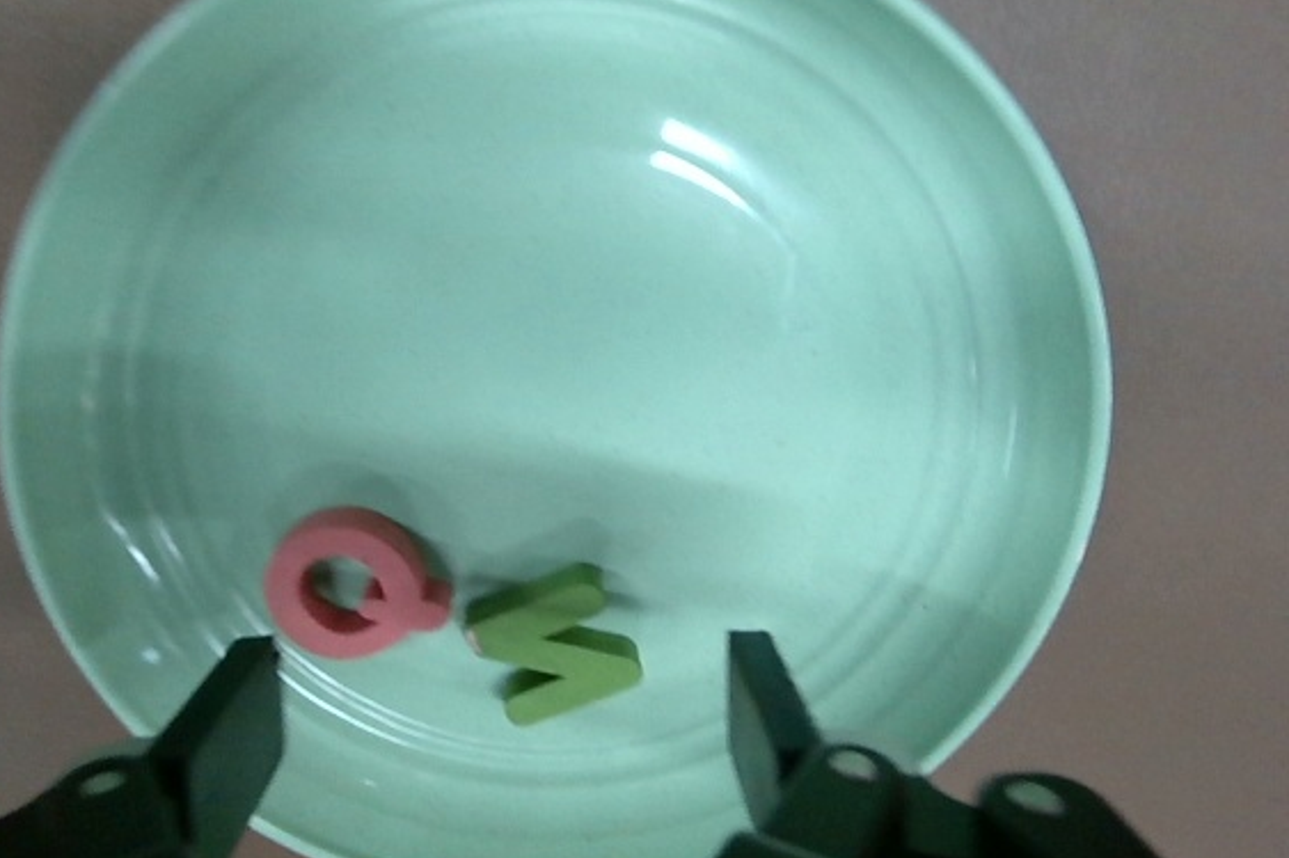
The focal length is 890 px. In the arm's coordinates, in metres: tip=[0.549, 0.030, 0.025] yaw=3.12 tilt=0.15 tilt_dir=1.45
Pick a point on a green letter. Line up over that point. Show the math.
Green letter: pixel (557, 644)
Where the gripper would land: (510, 593)
Gap right in the image ≈ 0.010 m
Gap up in the image ≈ -0.011 m
Image right, in the arm's axes = (cos(yaw), sin(yaw)) = (cos(3.12), sin(3.12)) = (-1.000, 0.022)
Image up, in the arm's axes = (-sin(yaw), cos(yaw)) = (-0.022, -1.000)
Move = gap right × image right + gap up × image up = 0.010 × (-1.000, 0.022) + (-0.011) × (-0.022, -1.000) = (-0.010, 0.011) m
New position = tip + move = (0.549, 0.030) + (-0.010, 0.011) = (0.539, 0.041) m
Length of the move = √((-0.010)² + 0.011²) = 0.015 m
Lined up before moving (within 0.02 m)? 0.015 < 0.02, so yes
